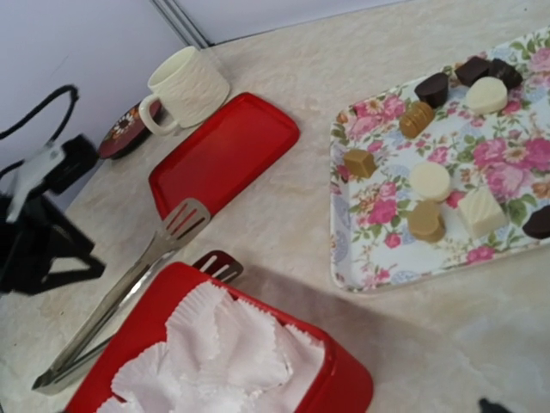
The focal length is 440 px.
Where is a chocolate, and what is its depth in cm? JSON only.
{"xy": [432, 90], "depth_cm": 36.3}
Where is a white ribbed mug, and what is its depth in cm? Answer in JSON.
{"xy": [187, 85], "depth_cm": 60.0}
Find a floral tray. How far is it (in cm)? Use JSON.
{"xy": [499, 151], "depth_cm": 30.2}
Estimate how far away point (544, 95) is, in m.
0.308
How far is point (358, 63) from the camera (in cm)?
50.2
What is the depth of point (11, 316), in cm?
61.1
